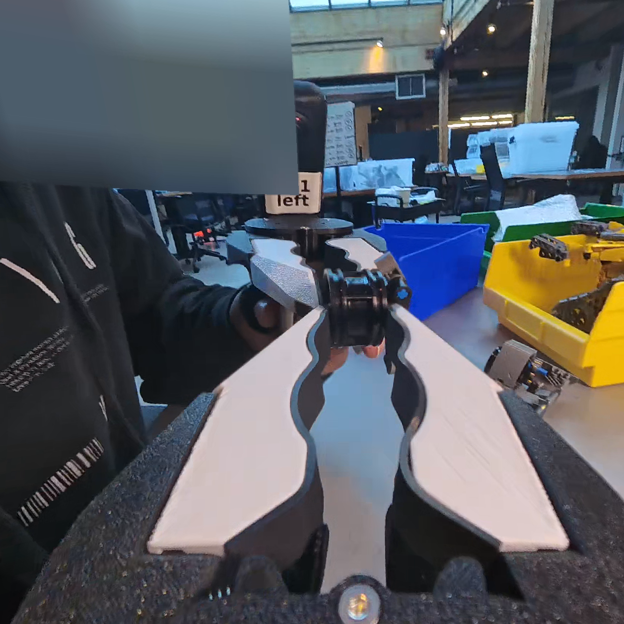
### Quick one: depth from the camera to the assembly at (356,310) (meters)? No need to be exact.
0.14 meters

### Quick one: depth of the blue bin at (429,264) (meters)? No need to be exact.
0.51 meters

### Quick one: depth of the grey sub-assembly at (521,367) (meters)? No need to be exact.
0.32 meters

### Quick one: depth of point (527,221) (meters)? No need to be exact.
0.71 meters

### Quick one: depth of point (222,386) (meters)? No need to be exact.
0.10 meters

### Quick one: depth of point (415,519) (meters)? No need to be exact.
0.07 meters

